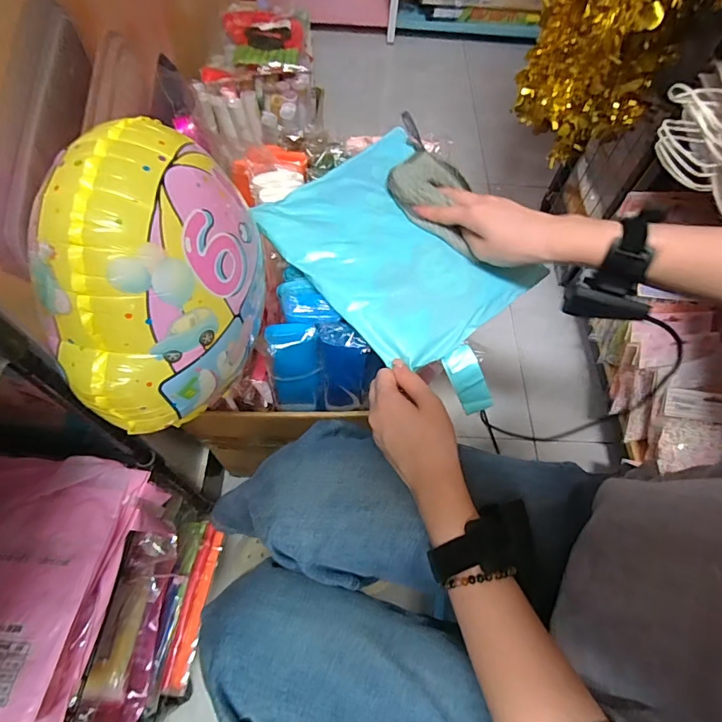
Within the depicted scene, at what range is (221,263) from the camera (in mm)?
303

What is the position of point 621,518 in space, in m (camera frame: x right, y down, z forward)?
(0.196, 0.119, 0.334)

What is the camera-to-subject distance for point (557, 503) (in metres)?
0.404

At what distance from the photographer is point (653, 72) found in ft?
2.650

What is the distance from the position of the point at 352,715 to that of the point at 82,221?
1.261ft

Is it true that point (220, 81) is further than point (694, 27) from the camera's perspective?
No

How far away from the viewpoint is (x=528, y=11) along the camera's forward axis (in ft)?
6.026

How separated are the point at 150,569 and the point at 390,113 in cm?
224.5

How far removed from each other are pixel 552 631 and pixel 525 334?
2.491 ft

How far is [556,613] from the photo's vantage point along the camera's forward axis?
0.367 meters

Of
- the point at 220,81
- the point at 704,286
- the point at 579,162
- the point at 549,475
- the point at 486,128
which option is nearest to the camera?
the point at 704,286

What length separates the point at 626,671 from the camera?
12.66 inches

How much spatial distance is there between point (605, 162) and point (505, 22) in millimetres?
1281

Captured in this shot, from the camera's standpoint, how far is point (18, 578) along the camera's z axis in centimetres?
38.6

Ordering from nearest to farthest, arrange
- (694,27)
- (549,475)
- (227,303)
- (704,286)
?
(227,303) < (704,286) < (549,475) < (694,27)

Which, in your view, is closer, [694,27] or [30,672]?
[30,672]

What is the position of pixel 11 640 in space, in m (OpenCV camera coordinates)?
(-0.281, 0.225, 0.357)

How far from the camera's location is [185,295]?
0.284 meters

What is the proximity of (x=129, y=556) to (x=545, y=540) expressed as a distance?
1.543 feet

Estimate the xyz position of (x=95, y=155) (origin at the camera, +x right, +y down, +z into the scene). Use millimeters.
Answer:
(-155, -120, 259)

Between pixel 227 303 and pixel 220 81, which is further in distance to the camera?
pixel 220 81

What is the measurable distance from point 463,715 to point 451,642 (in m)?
0.054

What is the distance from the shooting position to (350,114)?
217.3 cm
